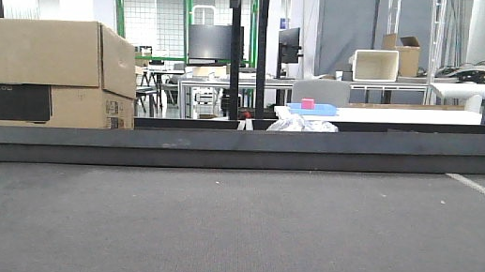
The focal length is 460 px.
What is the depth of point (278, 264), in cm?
55.0
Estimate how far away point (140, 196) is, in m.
0.788
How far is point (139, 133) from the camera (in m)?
0.956
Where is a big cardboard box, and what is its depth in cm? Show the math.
Position in the image: (7, 71)
Opposite edges: (34, 126), (37, 21)
Size in pixels = sqrt((37 - 34)^2 + (126 - 21)^2) = 105 px
Physical size: about 20.6 cm
Distance from the camera = focal length * physical size / size in pixels = 460 * 20.6 / 105 = 90.2 cm
